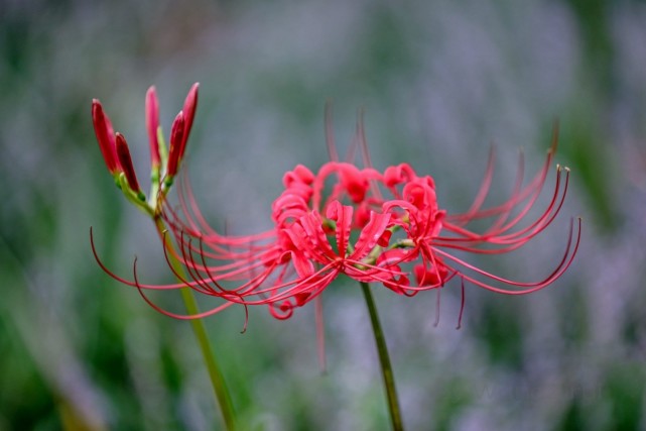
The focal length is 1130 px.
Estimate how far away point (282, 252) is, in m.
0.409
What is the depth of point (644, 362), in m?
0.512
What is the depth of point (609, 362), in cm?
52.1
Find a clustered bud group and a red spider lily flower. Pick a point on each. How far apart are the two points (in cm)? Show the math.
Clustered bud group: at (156, 144), depth: about 43.3 cm
Red spider lily flower: at (363, 215), depth: about 44.3 cm
Offset in the image plane: about 8.4 cm
Depth offset = 44.3 - 43.3 = 1.0 cm
Total distance = sqrt(offset in the image plane^2 + depth offset^2) = sqrt(8.4^2 + 1.0^2) = 8.5 cm
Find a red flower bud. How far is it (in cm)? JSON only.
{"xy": [152, 125], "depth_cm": 43.5}
